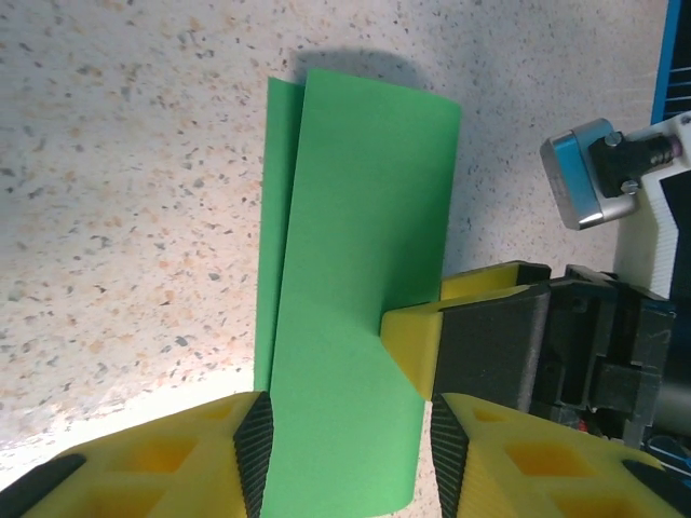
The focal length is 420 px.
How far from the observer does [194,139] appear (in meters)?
0.147

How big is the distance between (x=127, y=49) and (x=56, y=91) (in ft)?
0.082

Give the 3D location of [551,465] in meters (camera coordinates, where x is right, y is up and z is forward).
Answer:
(0.034, -0.035, 0.069)

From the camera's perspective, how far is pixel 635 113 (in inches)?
18.39

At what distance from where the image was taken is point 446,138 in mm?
203

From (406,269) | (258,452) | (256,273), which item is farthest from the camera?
(406,269)

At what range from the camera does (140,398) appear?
0.148 m

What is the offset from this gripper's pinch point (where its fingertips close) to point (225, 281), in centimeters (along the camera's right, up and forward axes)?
(-4.8, 2.5, 7.0)

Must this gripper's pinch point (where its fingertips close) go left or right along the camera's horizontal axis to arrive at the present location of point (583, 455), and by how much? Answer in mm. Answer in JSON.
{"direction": "right", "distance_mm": 35}

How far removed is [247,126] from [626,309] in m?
0.152

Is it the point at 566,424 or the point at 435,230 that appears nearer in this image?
the point at 566,424

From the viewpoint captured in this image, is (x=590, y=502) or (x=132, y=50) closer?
(x=590, y=502)

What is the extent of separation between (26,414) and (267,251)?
9.5cm

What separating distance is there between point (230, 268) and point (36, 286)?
6.2 cm

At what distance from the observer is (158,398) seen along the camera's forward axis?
0.498 feet

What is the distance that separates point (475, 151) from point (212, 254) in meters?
0.183

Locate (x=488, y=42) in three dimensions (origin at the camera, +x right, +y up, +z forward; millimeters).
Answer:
(88, 133, 257)

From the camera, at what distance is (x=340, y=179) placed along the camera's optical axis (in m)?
0.180

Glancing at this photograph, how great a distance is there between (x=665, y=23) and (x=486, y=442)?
62.9cm

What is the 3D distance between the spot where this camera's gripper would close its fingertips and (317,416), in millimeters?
104

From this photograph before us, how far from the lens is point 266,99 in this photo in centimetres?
16.3

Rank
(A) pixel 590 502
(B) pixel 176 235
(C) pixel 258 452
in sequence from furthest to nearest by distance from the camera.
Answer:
1. (B) pixel 176 235
2. (C) pixel 258 452
3. (A) pixel 590 502

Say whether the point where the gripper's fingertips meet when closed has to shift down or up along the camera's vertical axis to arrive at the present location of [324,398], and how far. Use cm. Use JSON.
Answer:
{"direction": "down", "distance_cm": 2.9}

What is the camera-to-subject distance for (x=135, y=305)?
142 millimetres

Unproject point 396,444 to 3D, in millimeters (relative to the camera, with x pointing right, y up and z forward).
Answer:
(25, -92, 208)

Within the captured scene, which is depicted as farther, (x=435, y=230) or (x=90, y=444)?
(x=435, y=230)

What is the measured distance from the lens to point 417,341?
162 millimetres
